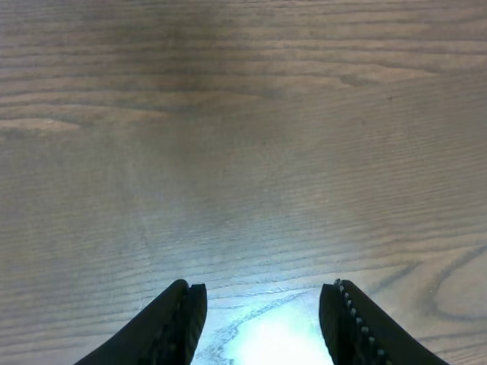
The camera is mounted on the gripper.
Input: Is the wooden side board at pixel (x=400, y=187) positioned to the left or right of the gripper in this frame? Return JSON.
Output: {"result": "right"}
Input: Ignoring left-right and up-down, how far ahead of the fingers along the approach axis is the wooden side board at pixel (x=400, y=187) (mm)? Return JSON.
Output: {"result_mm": 217}
